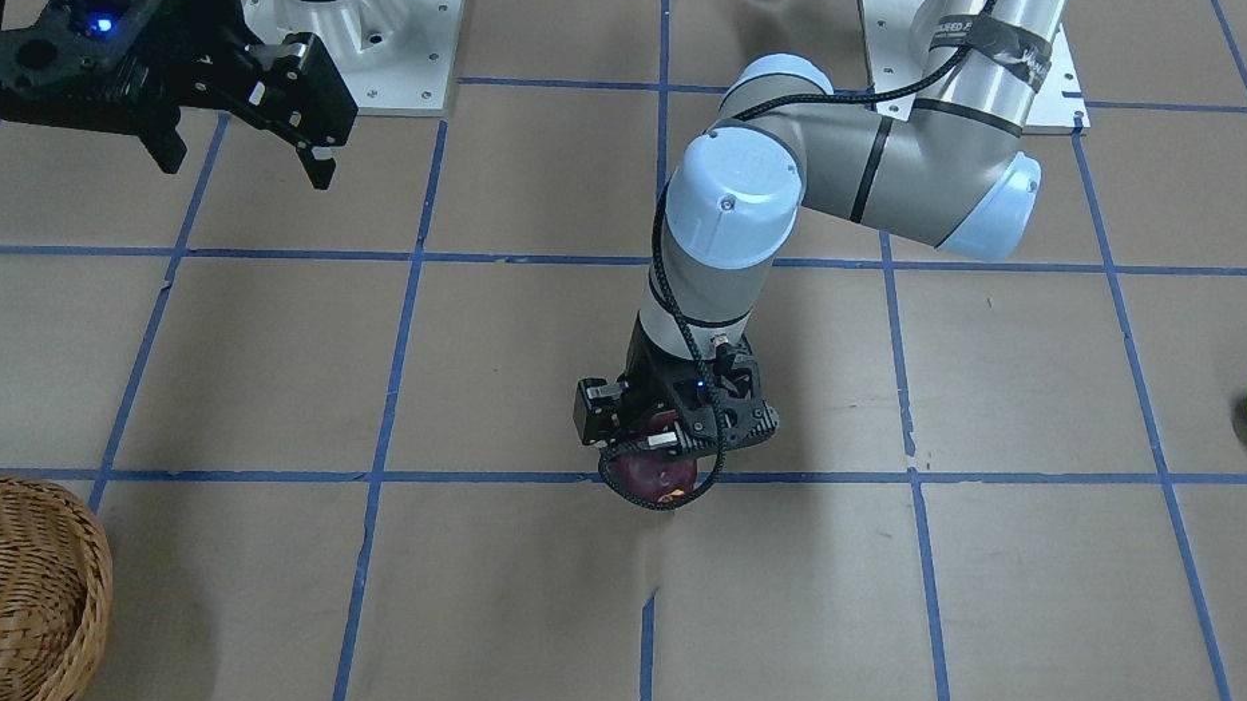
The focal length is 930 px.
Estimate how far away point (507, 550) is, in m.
0.811
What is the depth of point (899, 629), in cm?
79.6
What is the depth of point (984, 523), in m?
0.845
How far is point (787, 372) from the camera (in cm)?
90.8
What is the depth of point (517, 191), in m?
1.008
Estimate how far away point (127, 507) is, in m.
0.814
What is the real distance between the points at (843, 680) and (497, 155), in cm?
65.4
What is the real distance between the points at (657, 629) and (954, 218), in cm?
42.1
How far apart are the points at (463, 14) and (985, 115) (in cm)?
76.3
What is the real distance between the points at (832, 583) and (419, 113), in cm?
68.4
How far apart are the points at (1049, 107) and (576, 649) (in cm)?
79.4
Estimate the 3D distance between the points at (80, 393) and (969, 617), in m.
0.834
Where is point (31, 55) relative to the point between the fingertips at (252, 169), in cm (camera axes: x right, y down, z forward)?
-0.2, -1.6, -17.7
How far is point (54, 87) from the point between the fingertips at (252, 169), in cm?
18.2
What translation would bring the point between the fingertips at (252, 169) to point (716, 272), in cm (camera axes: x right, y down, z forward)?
28.3, 6.3, -0.1
